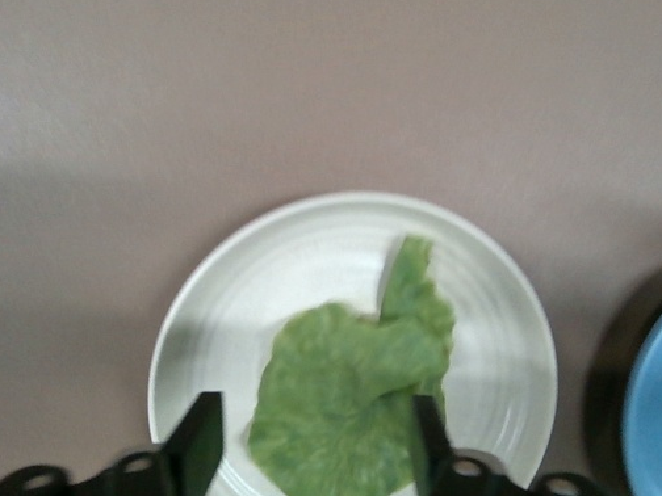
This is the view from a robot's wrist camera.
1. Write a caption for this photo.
A black gripper reaches toward a green leaf on a round white plate.
2. Along the viewing direction, how far away is the leaf @ x=344, y=407 in mm?
259
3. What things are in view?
White plate, green leaf, black gripper fingers, part of a blue round object
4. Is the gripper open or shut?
Open
